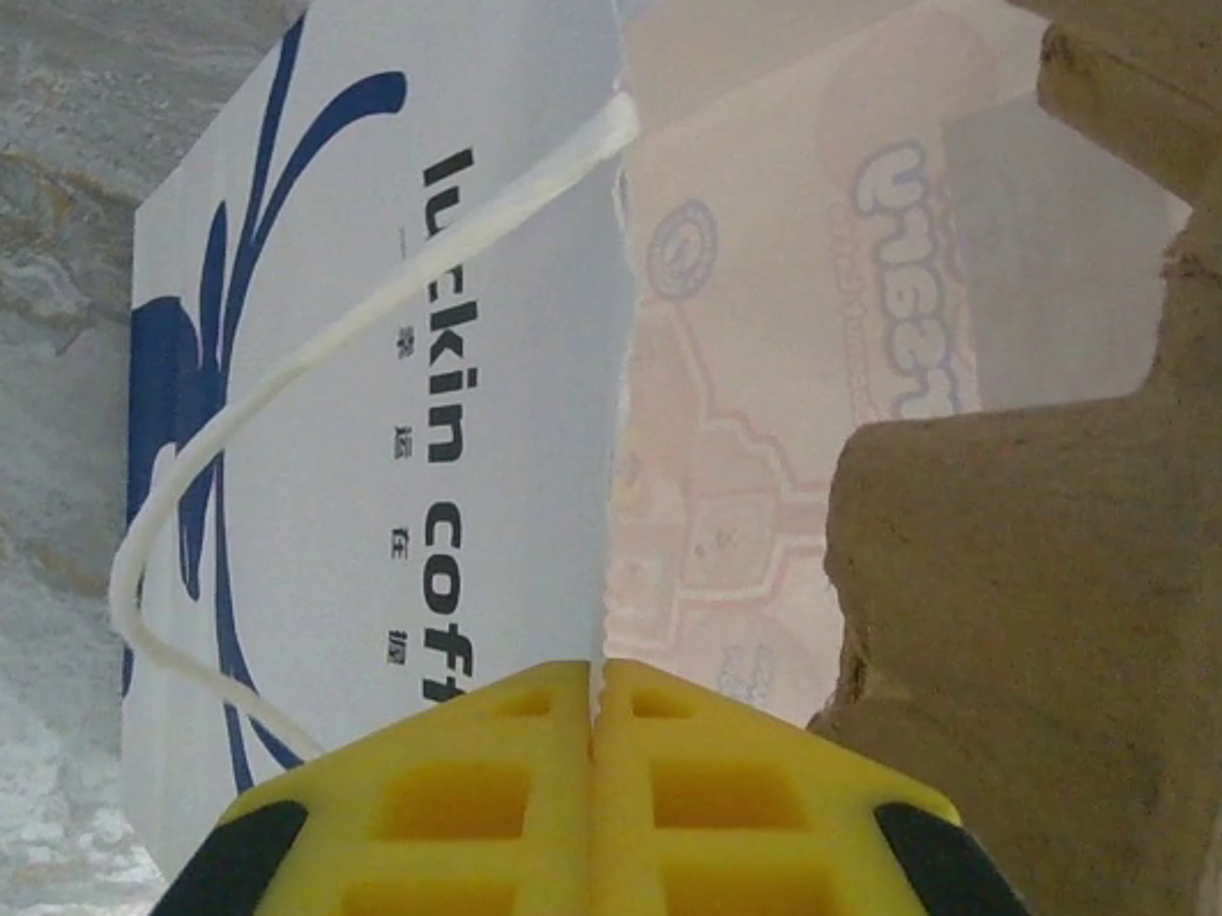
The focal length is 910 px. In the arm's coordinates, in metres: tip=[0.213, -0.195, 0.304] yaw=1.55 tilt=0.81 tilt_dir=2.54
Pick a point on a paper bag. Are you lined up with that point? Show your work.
Paper bag: at (392, 546)
Going straight down, the gripper lands at: (407, 662)
Error right in the image ~ 0.000 m
Error up in the image ~ 0.018 m
Image right, in the arm's axes = (cos(yaw), sin(yaw)) = (cos(1.55), sin(1.55)) = (0.021, 1.000)
Image up, in the arm's axes = (-sin(yaw), cos(yaw)) = (-1.000, 0.021)
Move = error right * image right + error up * image up = 0.000 * (0.021, 1.000) + 0.018 * (-1.000, 0.021) = (-0.018, 0.000) m
New position = tip + move = (0.213, -0.195) + (-0.018, 0.000) = (0.195, -0.195) m
Distance to move = sqrt((-0.018)**2 + 0.000**2) = 0.018 m
Lined up (within 0.02 m)? 0.018 < 0.02, so yes
